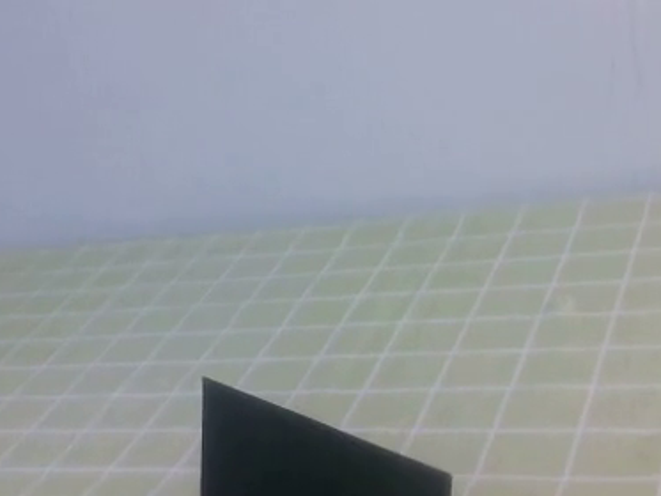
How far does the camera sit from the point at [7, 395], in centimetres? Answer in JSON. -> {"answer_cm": 83.8}
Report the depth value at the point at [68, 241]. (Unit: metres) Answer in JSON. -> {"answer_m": 1.076}
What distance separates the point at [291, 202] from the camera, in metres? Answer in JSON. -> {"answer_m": 0.956}
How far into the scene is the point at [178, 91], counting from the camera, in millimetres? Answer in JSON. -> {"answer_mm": 932}
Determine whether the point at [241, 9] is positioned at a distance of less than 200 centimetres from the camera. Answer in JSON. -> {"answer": true}
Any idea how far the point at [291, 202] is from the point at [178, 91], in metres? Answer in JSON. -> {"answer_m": 0.136}
